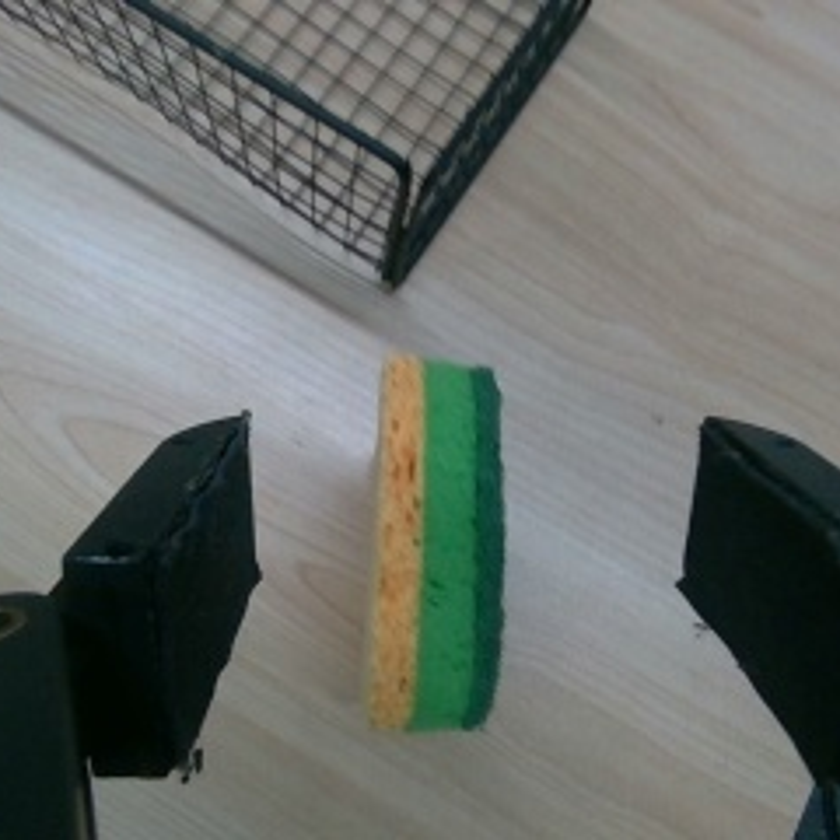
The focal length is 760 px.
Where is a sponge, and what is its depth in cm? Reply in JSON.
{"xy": [439, 565], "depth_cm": 15.4}
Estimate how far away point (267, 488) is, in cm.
24.5
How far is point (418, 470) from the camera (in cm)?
15.9
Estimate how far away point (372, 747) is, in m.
0.23
